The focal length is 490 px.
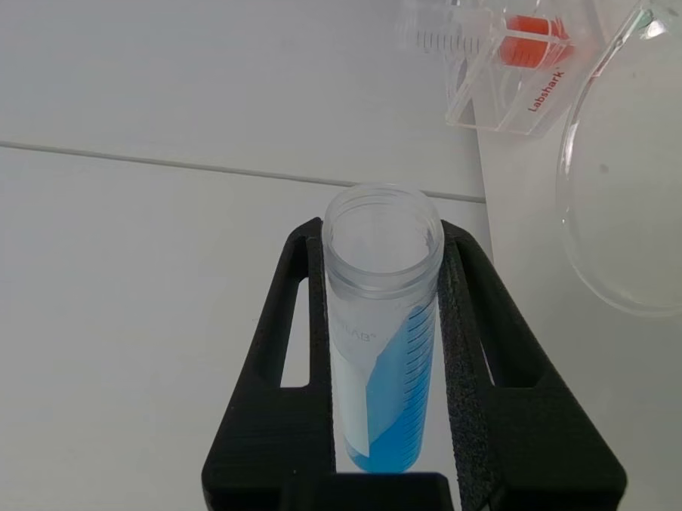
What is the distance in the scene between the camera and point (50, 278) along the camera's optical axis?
35.6cm

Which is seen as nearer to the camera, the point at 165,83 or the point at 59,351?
the point at 59,351

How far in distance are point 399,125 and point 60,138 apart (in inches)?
11.93

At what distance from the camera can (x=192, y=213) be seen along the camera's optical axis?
15.67 inches

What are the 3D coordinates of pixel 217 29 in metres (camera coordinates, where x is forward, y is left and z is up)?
(0.477, 0.121, 0.223)

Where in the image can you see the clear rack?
(508, 78)

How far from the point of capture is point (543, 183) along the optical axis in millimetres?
365

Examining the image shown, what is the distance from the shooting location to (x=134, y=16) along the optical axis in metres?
0.460

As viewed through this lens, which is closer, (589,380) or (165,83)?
(589,380)

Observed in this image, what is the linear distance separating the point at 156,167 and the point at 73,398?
0.624 ft

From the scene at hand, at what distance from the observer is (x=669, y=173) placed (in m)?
0.139

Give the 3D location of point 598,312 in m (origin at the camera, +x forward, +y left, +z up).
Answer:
(0.303, -0.161, -0.035)

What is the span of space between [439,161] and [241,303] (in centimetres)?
23.5

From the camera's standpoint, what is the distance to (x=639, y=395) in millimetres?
263

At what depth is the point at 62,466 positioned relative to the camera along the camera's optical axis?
30.9cm

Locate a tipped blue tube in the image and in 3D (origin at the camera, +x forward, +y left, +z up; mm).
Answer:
(385,327), at (125, -11, -18)

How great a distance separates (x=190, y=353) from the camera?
1.153 ft

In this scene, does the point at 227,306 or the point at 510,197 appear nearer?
the point at 227,306

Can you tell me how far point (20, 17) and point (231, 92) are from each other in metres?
0.197
